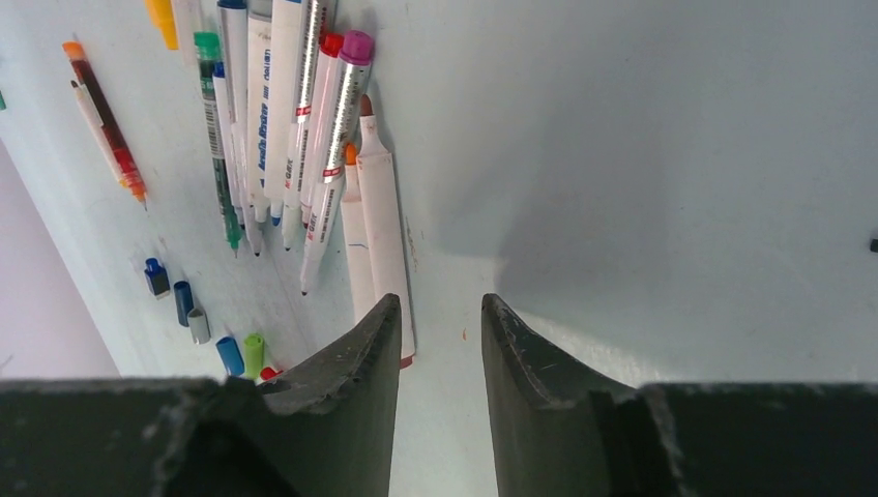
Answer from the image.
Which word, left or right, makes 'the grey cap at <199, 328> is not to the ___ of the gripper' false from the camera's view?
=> left
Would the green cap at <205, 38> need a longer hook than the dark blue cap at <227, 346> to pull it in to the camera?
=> no
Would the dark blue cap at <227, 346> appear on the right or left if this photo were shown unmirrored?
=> left
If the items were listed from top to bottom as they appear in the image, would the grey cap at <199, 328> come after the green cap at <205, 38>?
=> yes
